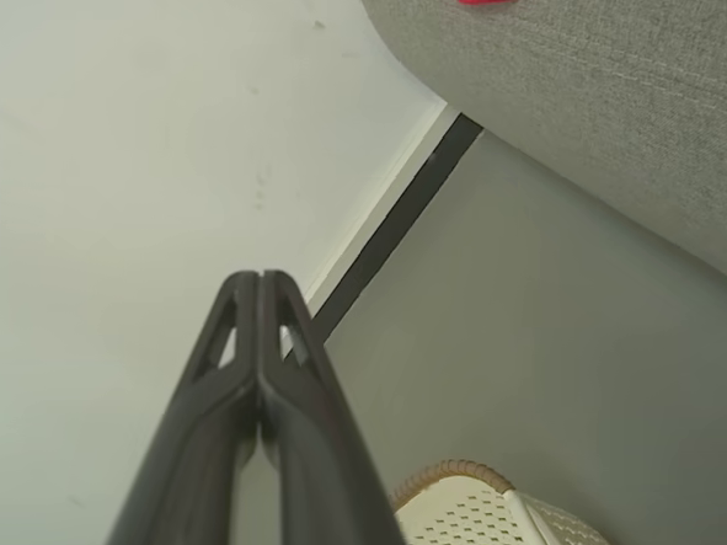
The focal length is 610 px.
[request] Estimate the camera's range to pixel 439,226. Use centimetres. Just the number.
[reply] 75.9
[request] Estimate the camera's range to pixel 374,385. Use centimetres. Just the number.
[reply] 75.8
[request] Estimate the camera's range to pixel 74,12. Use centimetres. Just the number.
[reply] 52.3
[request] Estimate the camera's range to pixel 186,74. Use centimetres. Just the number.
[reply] 58.9
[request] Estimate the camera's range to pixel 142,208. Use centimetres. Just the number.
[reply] 64.9
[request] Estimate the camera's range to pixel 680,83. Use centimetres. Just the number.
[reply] 21.3
